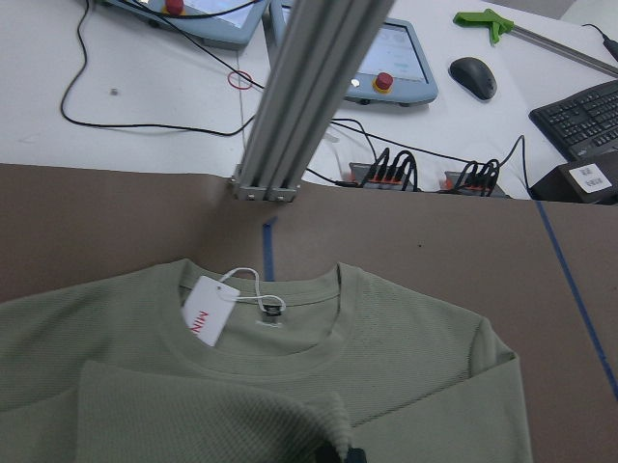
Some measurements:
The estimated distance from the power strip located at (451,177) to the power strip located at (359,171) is 0.166 m.
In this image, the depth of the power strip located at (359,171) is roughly 0.682 m.
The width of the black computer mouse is 0.059 m.
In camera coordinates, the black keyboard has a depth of 0.945 m.
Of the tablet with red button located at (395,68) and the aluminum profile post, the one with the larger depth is the tablet with red button.
